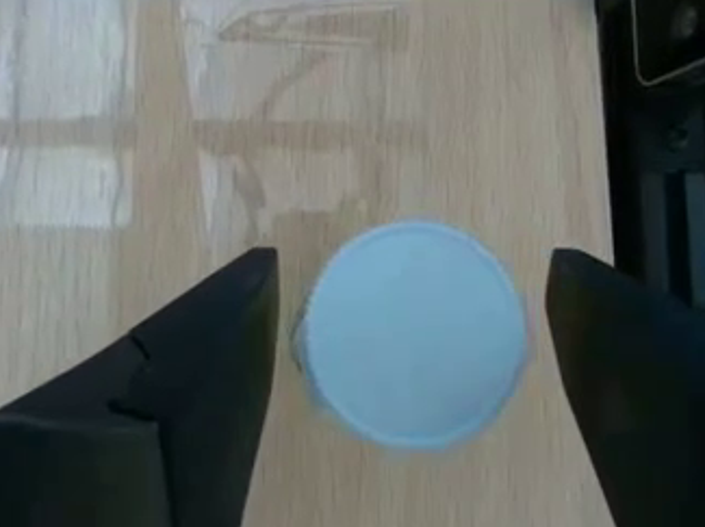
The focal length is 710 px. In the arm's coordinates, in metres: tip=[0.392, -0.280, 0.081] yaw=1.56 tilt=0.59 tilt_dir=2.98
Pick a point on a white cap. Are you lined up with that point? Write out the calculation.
White cap: pixel (411, 345)
Going straight down, the gripper lands at: (411, 291)
Offset right in the image: about -0.005 m
Offset up in the image: about -0.007 m
Image right, in the arm's axes = (cos(yaw), sin(yaw)) = (cos(1.56), sin(1.56)) = (0.011, 1.000)
Image up, in the arm's axes = (-sin(yaw), cos(yaw)) = (-1.000, 0.011)
Move = offset right * image right + offset up * image up = -0.005 * (0.011, 1.000) + (-0.007) * (-1.000, 0.011) = (0.007, -0.005) m
New position = tip + move = (0.392, -0.280) + (0.007, -0.005) = (0.399, -0.285) m
Length of the move = sqrt(0.007^2 + (-0.005)^2) = 0.009 m
Lined up (within 0.02 m)? 0.009 < 0.02, so yes
